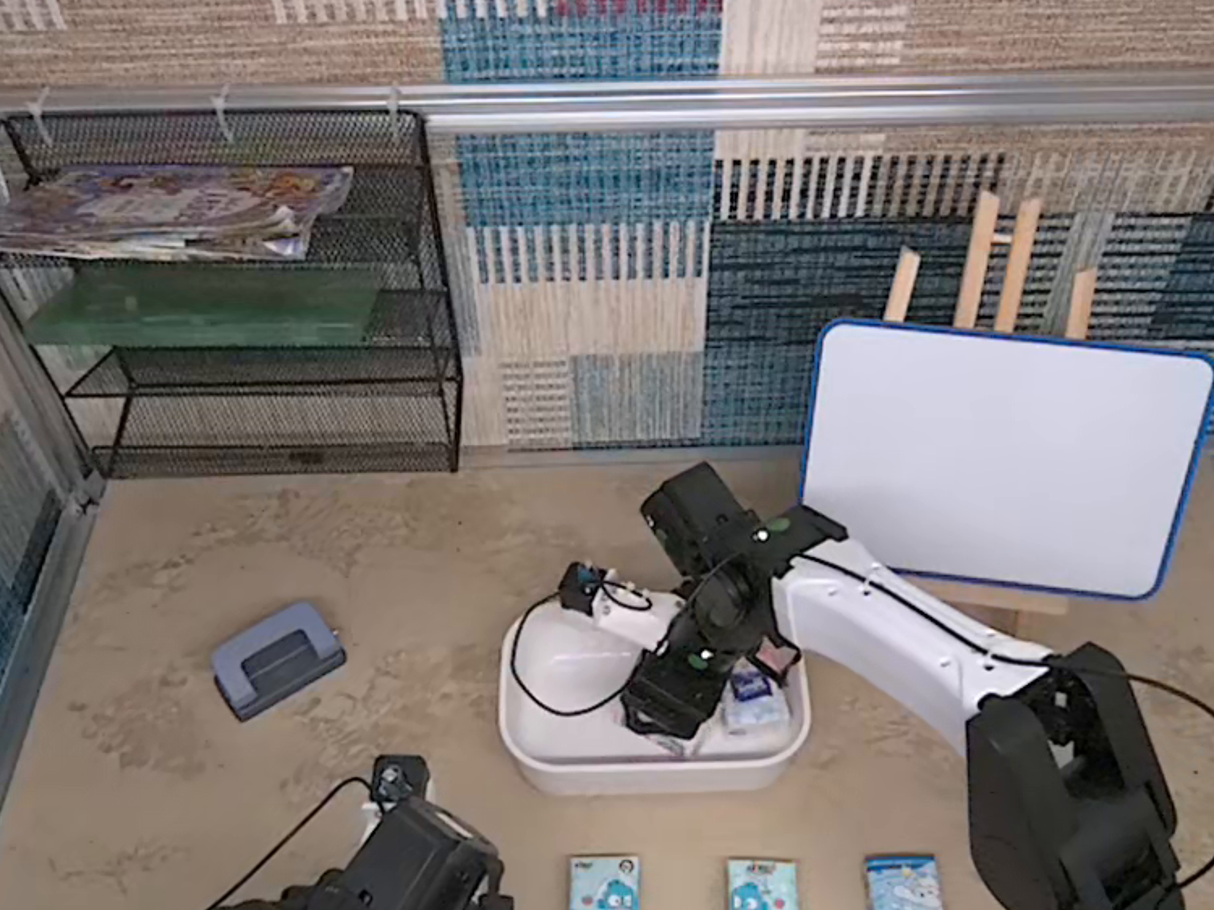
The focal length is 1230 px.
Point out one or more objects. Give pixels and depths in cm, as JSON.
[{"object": "blue striped tissue pack", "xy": [907, 907], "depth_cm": 90.4}, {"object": "black wire mesh shelf", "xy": [240, 292], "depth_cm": 108.5}, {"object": "blue framed whiteboard", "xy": [1059, 460], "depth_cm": 94.9}, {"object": "white plastic storage box", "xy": [568, 729], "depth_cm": 101.6}, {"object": "colourful magazine on shelf", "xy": [206, 211], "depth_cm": 87.2}, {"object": "green board on shelf", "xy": [83, 303], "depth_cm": 103.1}]
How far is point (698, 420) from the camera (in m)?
1.24
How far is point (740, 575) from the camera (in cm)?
77.6
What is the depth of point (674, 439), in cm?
125.7
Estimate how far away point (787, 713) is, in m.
1.01
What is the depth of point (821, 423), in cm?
98.4
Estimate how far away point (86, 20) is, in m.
0.91
